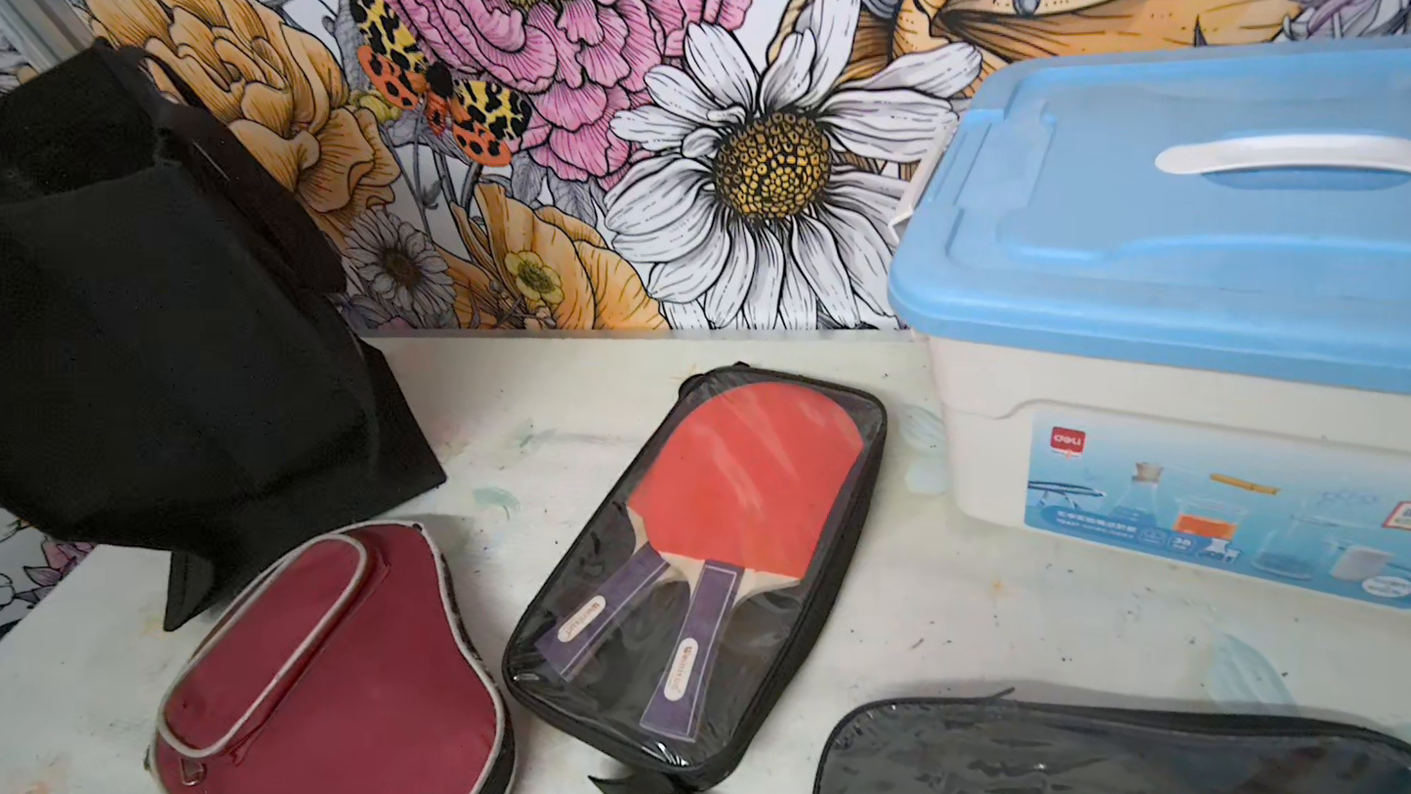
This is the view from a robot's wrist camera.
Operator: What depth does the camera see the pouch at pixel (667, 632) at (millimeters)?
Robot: 393
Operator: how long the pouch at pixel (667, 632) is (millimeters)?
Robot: 274
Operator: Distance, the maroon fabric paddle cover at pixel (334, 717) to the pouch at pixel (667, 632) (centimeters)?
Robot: 20.0
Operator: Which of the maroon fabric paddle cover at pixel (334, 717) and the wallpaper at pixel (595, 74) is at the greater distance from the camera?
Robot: wallpaper
